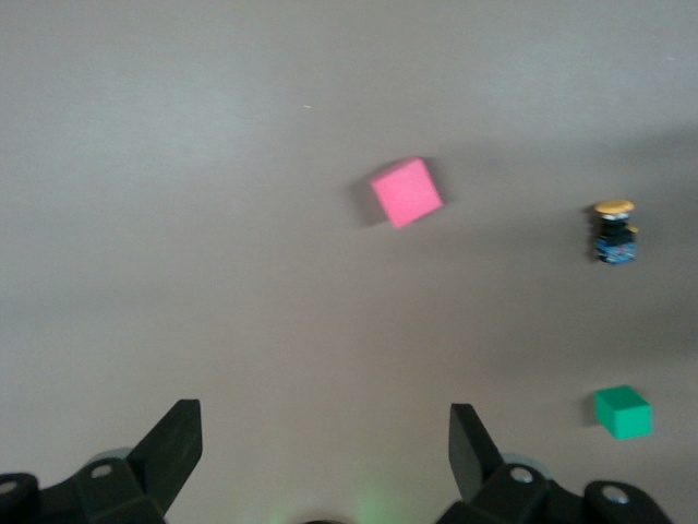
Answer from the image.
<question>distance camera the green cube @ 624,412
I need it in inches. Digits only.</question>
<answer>22.7</answer>
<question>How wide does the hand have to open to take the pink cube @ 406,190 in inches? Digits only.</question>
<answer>2.4</answer>
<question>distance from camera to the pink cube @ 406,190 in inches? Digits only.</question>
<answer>18.6</answer>
